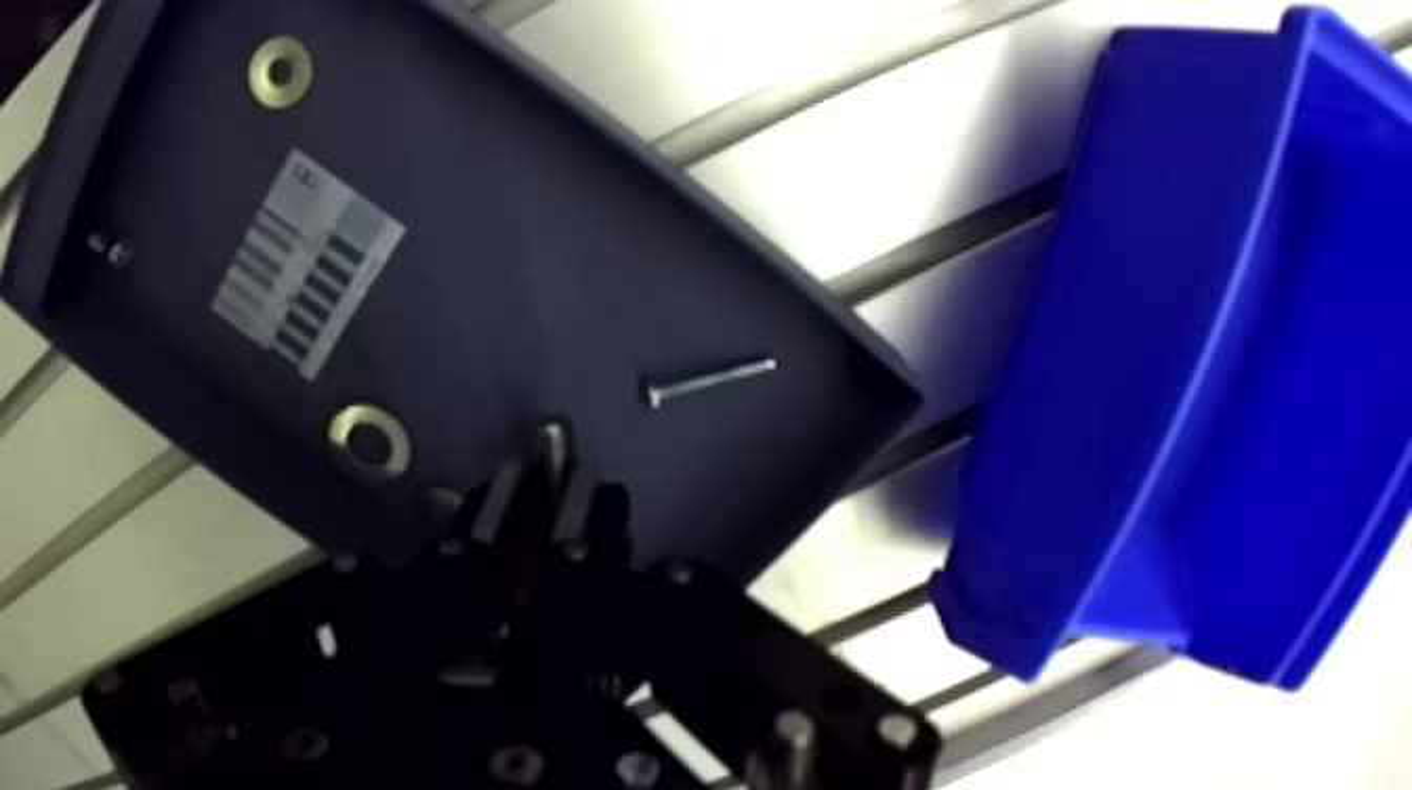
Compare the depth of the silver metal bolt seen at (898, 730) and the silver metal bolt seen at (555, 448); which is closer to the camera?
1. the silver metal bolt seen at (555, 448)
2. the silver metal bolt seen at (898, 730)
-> 2.
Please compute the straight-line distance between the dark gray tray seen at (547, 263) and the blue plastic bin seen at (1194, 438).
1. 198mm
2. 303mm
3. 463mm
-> 1.
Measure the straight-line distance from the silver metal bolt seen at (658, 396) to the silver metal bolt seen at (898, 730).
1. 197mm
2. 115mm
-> 2.
